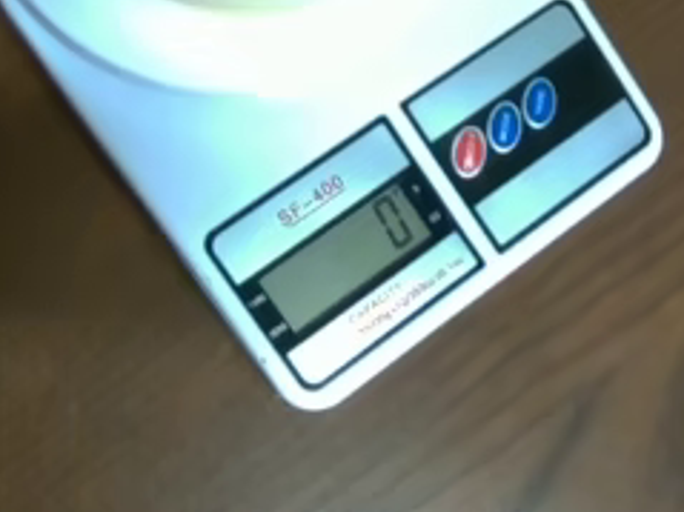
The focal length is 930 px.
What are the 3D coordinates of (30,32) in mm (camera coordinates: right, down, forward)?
(-91, -65, 276)

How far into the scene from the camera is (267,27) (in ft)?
0.88

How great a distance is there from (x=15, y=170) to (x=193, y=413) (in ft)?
0.30

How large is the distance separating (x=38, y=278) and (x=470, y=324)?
0.14 meters

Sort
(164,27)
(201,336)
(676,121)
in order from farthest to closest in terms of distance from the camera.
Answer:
(676,121), (201,336), (164,27)

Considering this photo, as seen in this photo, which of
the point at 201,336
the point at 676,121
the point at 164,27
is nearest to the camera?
the point at 164,27

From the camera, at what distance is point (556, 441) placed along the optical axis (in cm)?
29.6

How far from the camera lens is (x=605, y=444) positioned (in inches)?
11.76

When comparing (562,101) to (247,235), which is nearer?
(247,235)

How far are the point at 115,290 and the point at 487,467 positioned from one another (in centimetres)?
12.8

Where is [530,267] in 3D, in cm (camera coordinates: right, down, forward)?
(6.2, 0.4, 30.6)

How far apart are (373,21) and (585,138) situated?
0.08 metres

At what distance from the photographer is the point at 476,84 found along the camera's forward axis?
293 mm

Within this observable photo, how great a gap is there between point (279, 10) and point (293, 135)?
39 mm

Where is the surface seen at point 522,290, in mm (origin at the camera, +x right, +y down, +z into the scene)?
(59, 11, 304)

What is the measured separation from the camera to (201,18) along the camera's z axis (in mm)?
264

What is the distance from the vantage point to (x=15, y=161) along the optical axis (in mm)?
286

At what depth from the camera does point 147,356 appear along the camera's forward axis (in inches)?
11.08

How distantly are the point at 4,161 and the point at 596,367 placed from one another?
0.20 meters

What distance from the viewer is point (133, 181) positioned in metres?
0.27

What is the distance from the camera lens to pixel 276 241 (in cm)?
27.4

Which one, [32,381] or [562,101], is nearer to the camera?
[32,381]

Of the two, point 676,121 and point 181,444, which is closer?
point 181,444
